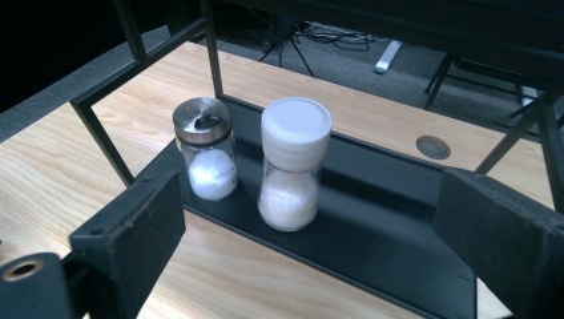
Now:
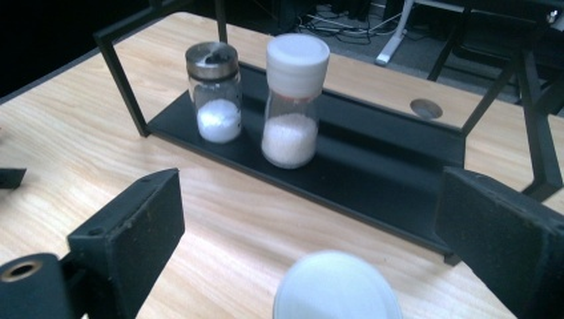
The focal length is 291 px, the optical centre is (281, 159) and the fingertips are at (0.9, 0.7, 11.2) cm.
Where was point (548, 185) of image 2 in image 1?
out of view
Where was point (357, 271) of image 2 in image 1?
out of view
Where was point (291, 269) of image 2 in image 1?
out of view
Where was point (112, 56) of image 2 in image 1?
[91, 120]
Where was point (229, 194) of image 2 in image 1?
[224, 262]
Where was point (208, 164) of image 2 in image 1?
[201, 223]
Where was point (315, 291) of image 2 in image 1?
out of view
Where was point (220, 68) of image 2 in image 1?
[211, 132]
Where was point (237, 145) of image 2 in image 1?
[233, 202]
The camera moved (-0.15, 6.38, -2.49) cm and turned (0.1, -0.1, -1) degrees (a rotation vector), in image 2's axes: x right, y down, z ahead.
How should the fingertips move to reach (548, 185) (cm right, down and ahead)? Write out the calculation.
Same point in image 1: out of view, so can't triangulate
Depth by eye ≈ 17.3 cm
Right of the camera ≈ 16.1 cm
Down from the camera ≈ 1.6 cm
Offset = (right, down, depth) - fingertips = (16.1, 1.6, 17.3) - (0.9, 0.7, 11.2) = (15.2, 0.9, 6.1) cm
Would closing now pinch that exact spot? no
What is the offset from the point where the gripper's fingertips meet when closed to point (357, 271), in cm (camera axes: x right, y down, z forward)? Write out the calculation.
Same point in image 1: out of view, so can't triangulate
Depth by eye ≈ 12.7 cm
Right of the camera = (x - centre x) * depth / focal length = (357 - 281) * 12.7 / 291 = 3.3 cm
Down from the camera = (y - centre y) * depth / focal length = (271 - 159) * 12.7 / 291 = 4.9 cm
Offset = (right, down, depth) - fingertips = (3.3, 4.9, 12.7) - (0.9, 0.7, 11.2) = (2.4, 4.2, 1.5) cm
Would closing now pinch that exact spot? no
